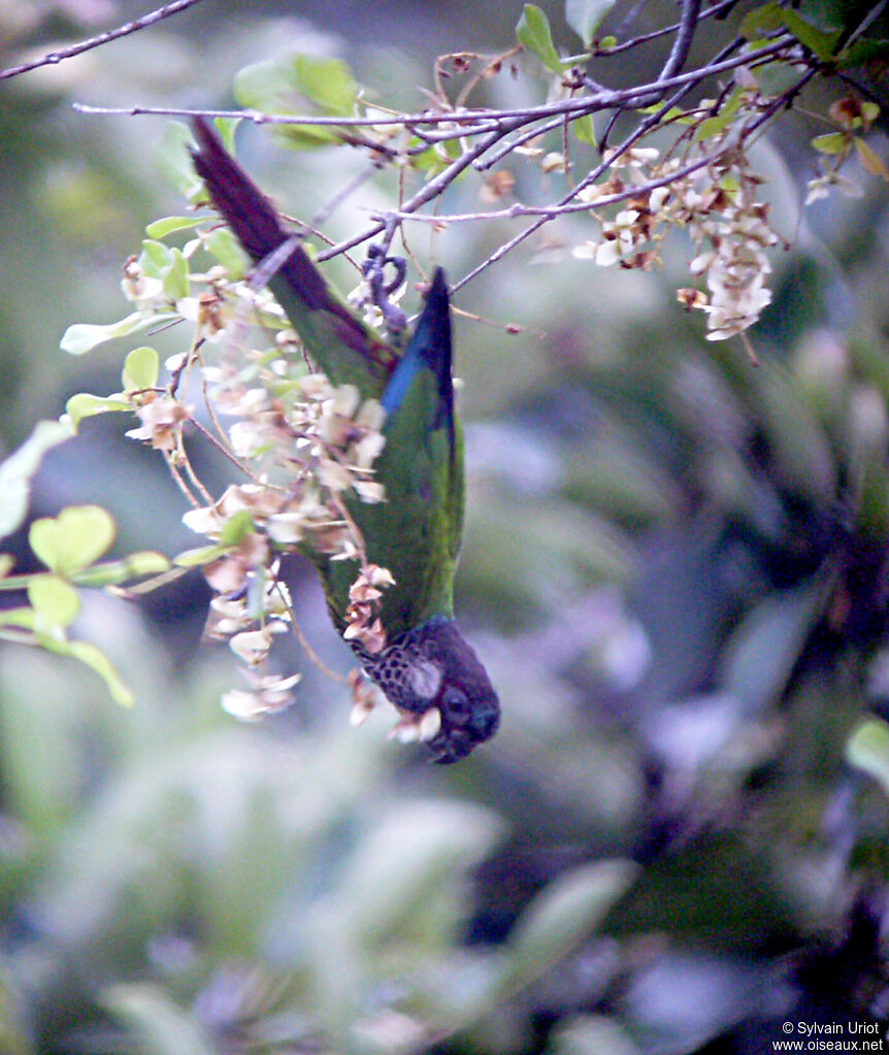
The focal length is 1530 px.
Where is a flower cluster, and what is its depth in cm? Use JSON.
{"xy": [270, 458], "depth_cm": 48.5}
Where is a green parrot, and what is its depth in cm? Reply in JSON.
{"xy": [399, 466], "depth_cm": 49.7}
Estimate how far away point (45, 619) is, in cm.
47.6
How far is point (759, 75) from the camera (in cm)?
50.6
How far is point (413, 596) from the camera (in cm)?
53.2
